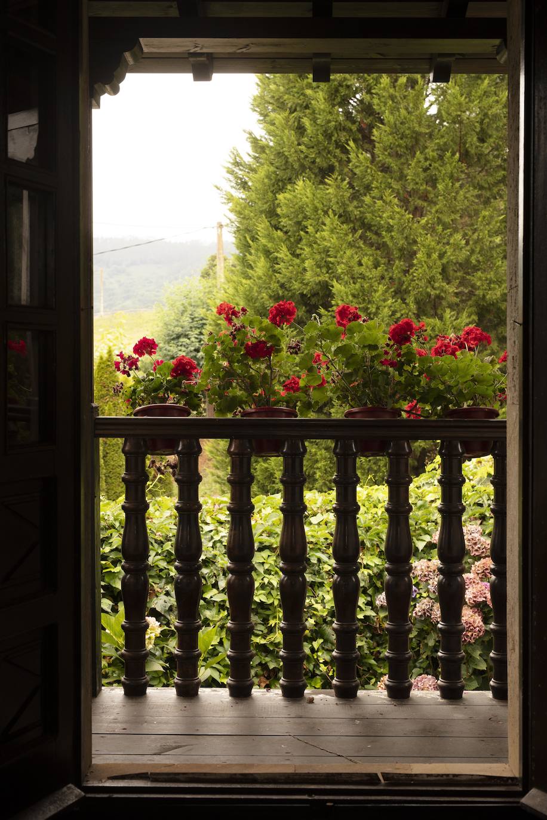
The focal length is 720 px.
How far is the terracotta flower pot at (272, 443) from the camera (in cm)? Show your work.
Endpoints: (240, 414), (298, 414)
True span ≈ 19.7 cm
Span in the image = 298 - 240 = 58 px
Depth = focal length · true span / span in the image = 720 · 19.7 / 58 = 244.6 cm
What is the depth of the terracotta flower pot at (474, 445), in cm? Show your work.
Endpoints: (444, 415), (499, 415)
True span ≈ 18.6 cm
Span in the image = 499 - 444 = 55 px
Depth = focal length · true span / span in the image = 720 · 18.6 / 55 = 243.5 cm
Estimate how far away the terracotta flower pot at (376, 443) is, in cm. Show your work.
Endpoints: (344, 415), (401, 415)
True span ≈ 19.7 cm
Span in the image = 401 - 344 = 57 px
Depth = focal length · true span / span in the image = 720 · 19.7 / 57 = 248.8 cm
